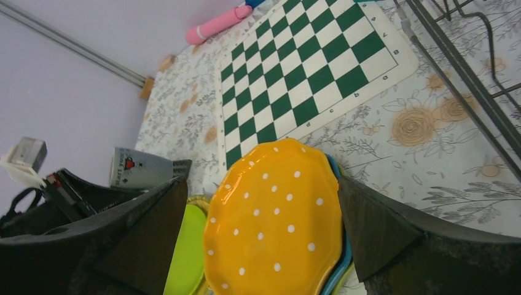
1. As the image shows it, is the orange dotted plate seen at (272, 238) left or right of the dish rack seen at (493, 122)?
Left
2. Judging by the image, which way, down or up, should the dish rack seen at (493, 122) go to reach the orange dotted plate seen at (272, 238)?
Down
